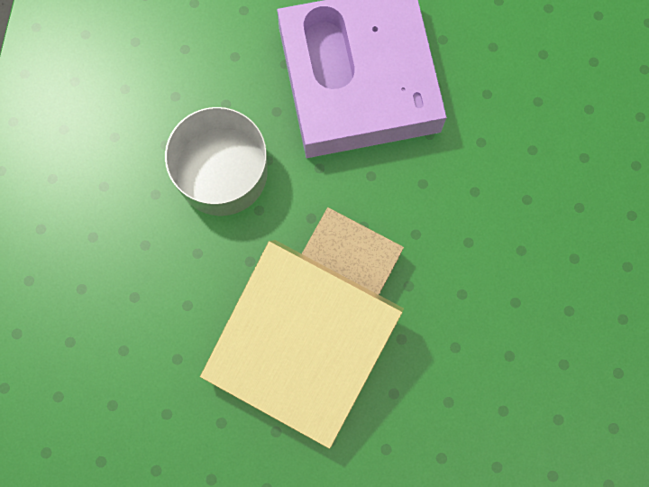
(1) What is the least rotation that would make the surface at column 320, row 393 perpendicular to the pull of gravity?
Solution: Approx. 17°
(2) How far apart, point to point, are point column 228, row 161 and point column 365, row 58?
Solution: Approx. 7.4 inches
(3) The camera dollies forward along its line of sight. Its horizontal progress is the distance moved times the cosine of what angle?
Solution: Approx. 78°
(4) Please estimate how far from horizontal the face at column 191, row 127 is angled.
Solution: Approx. 88°
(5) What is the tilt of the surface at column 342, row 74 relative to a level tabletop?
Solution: Approx. 0°
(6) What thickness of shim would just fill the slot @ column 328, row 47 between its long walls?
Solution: Approx. 1.8 inches
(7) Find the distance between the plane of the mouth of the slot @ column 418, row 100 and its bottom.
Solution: Approx. 0.2 inches
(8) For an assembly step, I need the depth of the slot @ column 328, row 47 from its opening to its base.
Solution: Approx. 1.5 inches
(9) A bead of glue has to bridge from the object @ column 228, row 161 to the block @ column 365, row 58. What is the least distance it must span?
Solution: Approx. 1.6 inches
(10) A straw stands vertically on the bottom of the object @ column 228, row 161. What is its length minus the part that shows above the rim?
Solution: Approx. 2.2 inches
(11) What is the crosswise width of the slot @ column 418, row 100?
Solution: Approx. 0.4 inches
